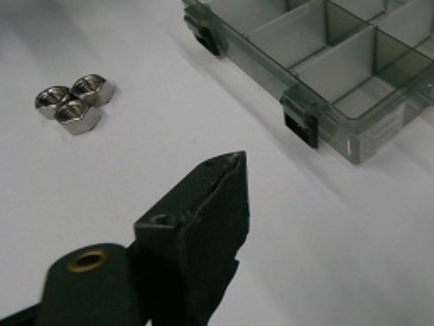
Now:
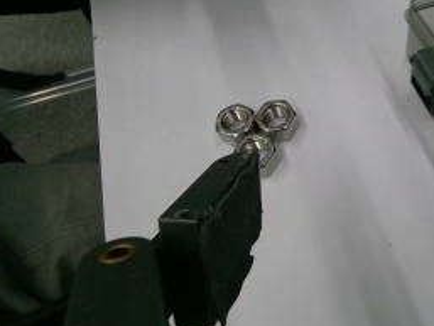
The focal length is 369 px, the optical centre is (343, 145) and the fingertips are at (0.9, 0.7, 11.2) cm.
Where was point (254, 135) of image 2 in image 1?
[70, 102]
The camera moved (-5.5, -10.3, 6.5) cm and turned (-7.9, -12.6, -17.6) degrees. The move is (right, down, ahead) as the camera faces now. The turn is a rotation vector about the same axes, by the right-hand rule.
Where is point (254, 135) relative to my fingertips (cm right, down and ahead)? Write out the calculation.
Match in image 1: (70, 102)
Lens distortion: small
Corrected for the turn = (70, 102) rotated by (7.9, 12.6, 17.6) degrees = (201, -5)
Parallax in y = -5 − 135 = -140 px
Pixels from centre = -5 − 145 = -150 px
Depth = (focal length × move down − pixels from centre × move ahead) / parallax = (369 × (-10.3) − (-150) × 6.5) / (-140) = (-3800.7 − (-975)) / (-140) = -2825.7 / (-140) = 20.2 cm
Right of the camera = (x − centre x) × depth / focal length = (254 − 343) × 20.2 / 369 = -4.9 cm
Down from the camera = (y − centre y) × depth / focal length = (135 − 145) × 20.2 / 369 = -0.5 cm
Offset = (right, down, depth) − fingertips = (-4.9, -0.5, 20.2) − (0.9, 0.7, 11.2) = (-5.8, -1.2, 9.0) cm
Between the fingers? no
